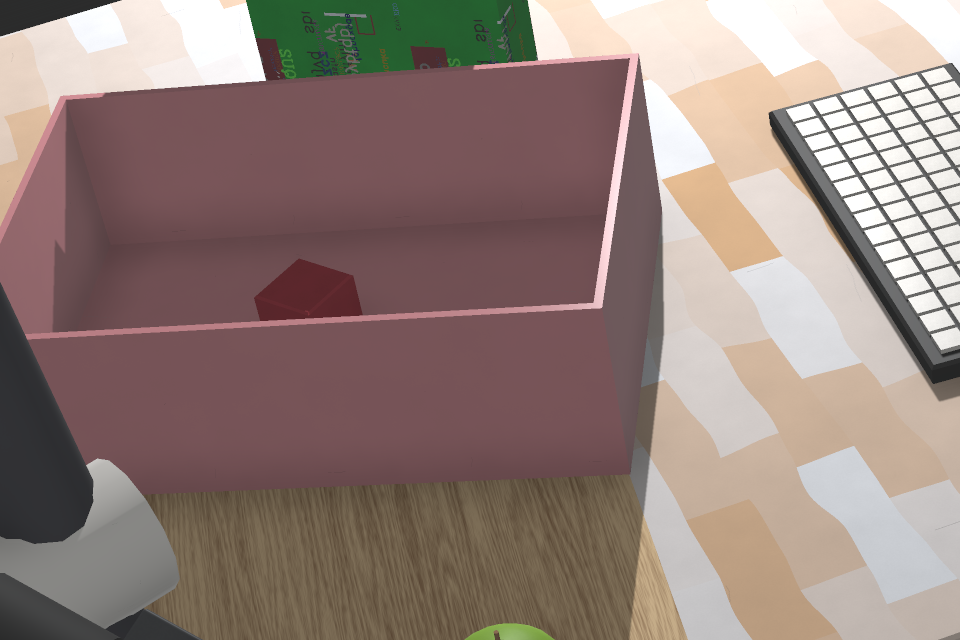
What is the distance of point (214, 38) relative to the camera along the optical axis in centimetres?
195.1

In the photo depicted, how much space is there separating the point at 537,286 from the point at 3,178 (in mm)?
441

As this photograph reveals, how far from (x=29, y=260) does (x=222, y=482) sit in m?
0.200

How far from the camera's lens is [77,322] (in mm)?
1673

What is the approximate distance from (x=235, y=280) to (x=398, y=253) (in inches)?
4.26

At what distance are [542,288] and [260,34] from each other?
33.1cm

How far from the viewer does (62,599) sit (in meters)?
1.245

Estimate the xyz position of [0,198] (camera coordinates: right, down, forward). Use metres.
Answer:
(-0.338, -0.086, 1.820)

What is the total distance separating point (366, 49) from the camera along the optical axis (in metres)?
1.796

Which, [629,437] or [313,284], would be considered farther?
[313,284]

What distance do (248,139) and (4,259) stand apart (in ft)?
0.651

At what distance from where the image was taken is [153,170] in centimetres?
170.0

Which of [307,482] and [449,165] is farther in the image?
[449,165]

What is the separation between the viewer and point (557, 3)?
1.909 metres

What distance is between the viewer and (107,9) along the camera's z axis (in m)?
2.015

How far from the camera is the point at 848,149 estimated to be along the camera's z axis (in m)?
1.666

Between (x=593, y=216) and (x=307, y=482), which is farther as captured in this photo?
(x=593, y=216)

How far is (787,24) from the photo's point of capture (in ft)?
6.011

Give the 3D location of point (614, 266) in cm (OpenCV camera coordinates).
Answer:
(7.6, -3.0, 145.4)

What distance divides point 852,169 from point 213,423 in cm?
45.3

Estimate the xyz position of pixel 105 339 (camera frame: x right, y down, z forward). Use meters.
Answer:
(-0.212, 0.011, 1.459)
